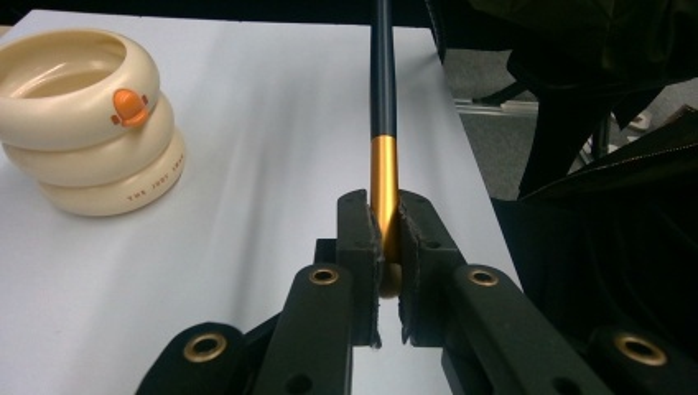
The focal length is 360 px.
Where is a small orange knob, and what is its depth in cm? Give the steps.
Location: (129, 104)
Opposite edges: (130, 91), (130, 125)
Size in the image = 125 - 91 = 34 px
Actual size ≈ 2.0 cm
Depth = focal length · actual size / size in the image = 360 · 2.0 / 34 = 21.2 cm
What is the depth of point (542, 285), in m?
0.338
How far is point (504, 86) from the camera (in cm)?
152.9
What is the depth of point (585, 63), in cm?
33.6
